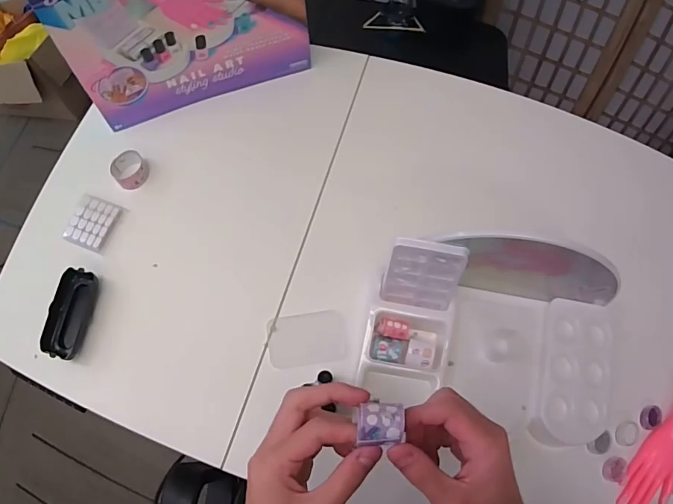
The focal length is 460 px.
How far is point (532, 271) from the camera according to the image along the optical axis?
43.5 centimetres

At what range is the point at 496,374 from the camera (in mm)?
455

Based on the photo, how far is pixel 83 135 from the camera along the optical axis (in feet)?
1.991

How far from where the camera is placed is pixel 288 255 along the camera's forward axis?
20.97 inches

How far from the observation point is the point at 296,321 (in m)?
0.502

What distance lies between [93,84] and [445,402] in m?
0.555

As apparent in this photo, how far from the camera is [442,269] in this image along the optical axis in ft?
1.395

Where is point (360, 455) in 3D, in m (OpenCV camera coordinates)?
(0.018, 0.129, 0.272)

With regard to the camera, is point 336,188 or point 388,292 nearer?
point 388,292

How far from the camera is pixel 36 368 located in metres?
0.483

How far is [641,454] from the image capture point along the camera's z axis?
42.6 cm

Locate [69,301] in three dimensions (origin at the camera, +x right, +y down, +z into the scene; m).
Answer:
(-0.332, 0.060, 0.503)

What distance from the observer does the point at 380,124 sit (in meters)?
0.606

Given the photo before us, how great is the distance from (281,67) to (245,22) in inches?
4.24

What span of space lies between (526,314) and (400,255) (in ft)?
0.601

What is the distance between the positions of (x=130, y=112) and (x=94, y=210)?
157mm

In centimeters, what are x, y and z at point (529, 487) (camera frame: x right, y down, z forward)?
(23.2, 26.3, 44.5)

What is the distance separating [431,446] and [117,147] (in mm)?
565

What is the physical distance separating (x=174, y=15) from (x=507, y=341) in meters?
0.533
